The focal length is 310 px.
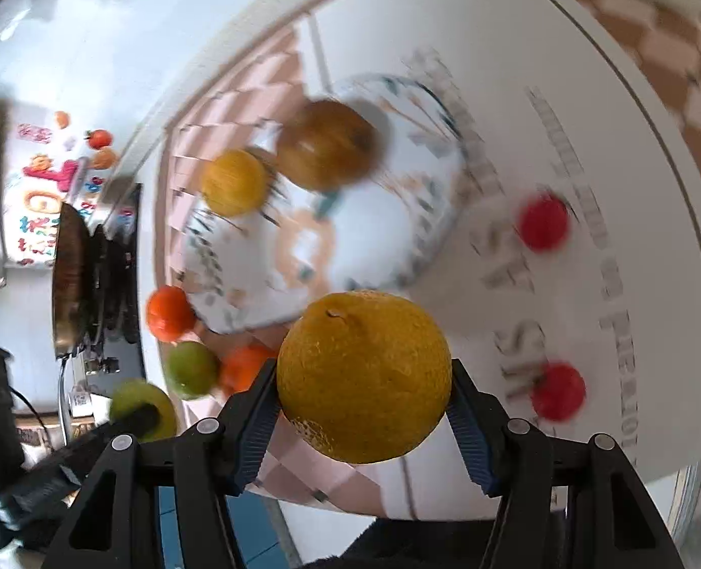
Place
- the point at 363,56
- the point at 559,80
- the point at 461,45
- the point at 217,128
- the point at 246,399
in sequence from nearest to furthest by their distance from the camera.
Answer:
the point at 246,399 → the point at 559,80 → the point at 461,45 → the point at 363,56 → the point at 217,128

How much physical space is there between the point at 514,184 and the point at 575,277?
0.065 meters

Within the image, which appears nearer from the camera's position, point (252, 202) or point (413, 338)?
point (413, 338)

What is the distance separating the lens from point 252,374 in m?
0.205

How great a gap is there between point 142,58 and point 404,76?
1.302ft

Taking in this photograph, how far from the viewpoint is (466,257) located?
175 millimetres

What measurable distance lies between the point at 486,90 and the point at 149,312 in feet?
1.227

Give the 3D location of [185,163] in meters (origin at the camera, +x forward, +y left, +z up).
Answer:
(0.373, 0.233, 0.170)

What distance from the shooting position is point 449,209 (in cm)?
15.5

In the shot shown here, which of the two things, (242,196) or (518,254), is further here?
(242,196)

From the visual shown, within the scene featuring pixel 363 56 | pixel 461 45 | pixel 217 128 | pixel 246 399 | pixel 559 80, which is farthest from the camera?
pixel 217 128

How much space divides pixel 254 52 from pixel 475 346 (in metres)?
0.429

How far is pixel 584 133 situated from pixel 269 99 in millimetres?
296

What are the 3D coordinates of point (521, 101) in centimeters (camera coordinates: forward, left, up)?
(15.7, -11.1, 12.0)

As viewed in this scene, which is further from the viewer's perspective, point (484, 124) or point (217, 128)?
point (217, 128)

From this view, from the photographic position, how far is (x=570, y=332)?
14.0cm

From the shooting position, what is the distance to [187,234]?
0.956 feet

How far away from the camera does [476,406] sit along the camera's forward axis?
0.079 meters

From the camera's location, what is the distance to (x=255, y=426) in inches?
3.01

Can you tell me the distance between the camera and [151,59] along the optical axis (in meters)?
0.298

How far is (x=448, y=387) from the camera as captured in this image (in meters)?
0.091

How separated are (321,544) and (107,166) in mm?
1691

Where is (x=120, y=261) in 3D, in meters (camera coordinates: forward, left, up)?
(0.486, 0.446, 0.044)
